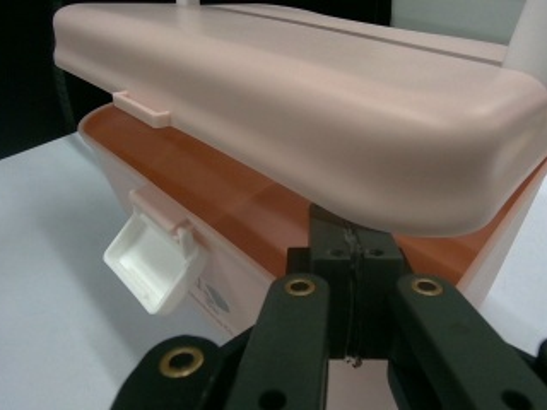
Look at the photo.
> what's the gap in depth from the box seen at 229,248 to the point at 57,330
15.3 centimetres
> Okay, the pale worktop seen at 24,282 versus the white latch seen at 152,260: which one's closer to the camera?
the white latch
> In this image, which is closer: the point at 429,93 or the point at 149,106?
the point at 429,93
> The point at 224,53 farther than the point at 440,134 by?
3.3 centimetres
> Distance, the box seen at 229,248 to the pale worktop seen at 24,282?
26.5 centimetres
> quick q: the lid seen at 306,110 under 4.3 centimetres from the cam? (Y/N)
N
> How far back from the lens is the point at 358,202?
7.7 centimetres
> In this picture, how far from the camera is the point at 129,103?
13.6 centimetres
